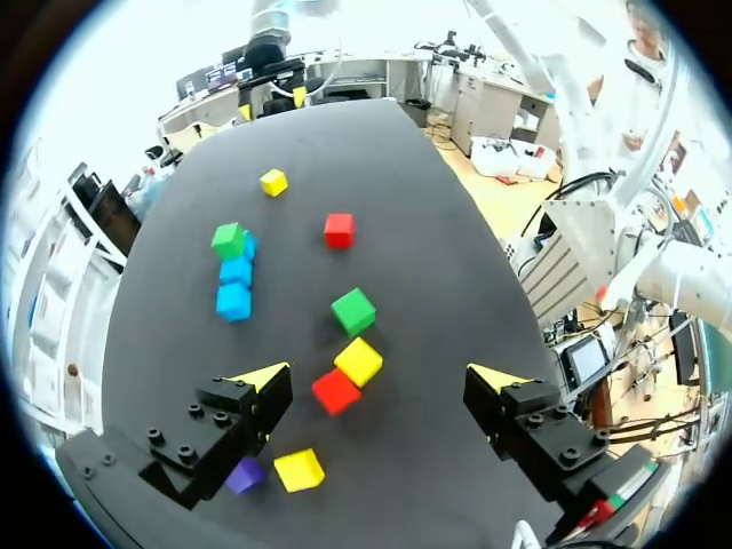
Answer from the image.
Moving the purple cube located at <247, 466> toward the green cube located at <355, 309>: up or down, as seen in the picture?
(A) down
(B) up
B
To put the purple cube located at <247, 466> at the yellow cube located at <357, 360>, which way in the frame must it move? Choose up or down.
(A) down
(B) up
B
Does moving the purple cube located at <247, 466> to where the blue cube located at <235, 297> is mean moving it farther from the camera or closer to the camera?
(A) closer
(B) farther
B
